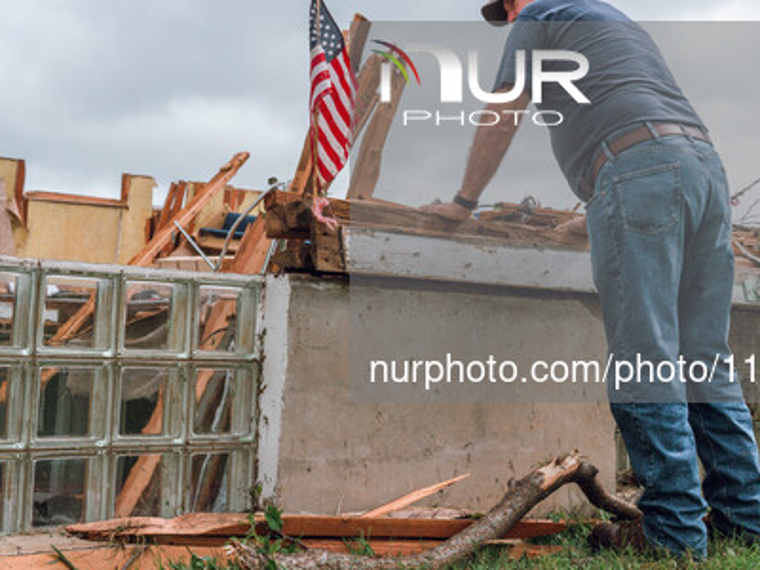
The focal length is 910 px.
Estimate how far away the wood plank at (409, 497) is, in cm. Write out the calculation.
Opposite edges: (368, 517), (470, 473)
True size ≈ 37.7 cm
Size in the image = √((470 - 368)² + (517 - 473)²) = 111 px
Depth = focal length × true size / size in the image = 910 × 37.7 / 111 = 309.1 cm
